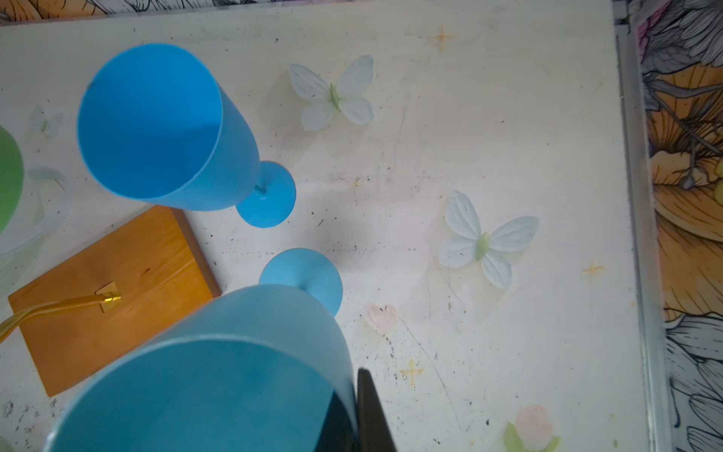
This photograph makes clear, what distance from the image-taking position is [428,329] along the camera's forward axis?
28.8 cm

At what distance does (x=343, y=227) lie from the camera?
0.977ft

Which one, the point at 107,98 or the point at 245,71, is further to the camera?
the point at 245,71

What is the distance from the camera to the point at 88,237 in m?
0.31

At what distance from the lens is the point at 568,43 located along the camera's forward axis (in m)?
0.30

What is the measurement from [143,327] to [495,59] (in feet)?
1.63

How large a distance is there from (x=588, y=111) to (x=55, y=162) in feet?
2.14

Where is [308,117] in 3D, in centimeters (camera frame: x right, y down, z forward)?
(-5.6, -13.9, 30.8)

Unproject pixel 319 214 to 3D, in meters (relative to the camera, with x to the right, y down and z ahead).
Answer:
(-0.041, -0.027, 0.300)

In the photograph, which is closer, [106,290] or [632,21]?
[106,290]

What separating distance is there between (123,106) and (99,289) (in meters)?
0.23

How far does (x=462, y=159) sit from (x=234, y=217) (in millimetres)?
279

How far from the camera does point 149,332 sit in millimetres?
280

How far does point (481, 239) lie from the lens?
0.953ft

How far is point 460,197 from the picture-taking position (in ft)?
0.97

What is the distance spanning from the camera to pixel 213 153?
13.6cm

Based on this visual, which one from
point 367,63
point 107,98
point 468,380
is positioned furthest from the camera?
point 367,63
